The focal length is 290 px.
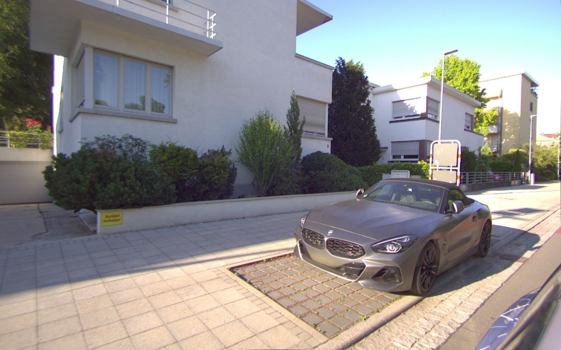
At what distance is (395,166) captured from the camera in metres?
15.6

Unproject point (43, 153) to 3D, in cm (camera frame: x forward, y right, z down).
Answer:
(1588, -1277, -96)

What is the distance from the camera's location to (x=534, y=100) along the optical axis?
4721 centimetres

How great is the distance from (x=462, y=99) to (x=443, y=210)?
2613 centimetres

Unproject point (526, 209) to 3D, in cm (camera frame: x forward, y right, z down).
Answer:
(1076, 925, 135)

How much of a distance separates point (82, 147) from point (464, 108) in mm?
29034

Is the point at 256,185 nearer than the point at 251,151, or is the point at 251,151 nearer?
the point at 251,151

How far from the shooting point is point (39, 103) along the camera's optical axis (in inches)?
1104

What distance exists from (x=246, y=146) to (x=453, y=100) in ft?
71.6

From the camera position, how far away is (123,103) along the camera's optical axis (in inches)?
325

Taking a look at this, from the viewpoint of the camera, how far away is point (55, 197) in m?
5.46

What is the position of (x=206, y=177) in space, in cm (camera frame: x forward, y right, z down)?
(791, -191, 16)

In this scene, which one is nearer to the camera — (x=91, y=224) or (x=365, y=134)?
(x=91, y=224)

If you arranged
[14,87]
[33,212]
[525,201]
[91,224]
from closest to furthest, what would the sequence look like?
[91,224] → [33,212] → [525,201] → [14,87]

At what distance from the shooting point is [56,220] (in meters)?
6.44

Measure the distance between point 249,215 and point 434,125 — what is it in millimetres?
19730

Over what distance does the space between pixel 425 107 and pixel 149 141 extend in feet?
64.0

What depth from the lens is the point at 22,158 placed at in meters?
15.3

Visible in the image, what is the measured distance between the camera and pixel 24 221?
6287 millimetres

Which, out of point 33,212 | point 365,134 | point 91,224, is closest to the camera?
point 91,224

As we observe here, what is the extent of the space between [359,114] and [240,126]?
33.9ft

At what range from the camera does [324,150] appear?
1357 centimetres

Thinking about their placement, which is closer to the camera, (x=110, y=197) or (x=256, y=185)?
(x=110, y=197)
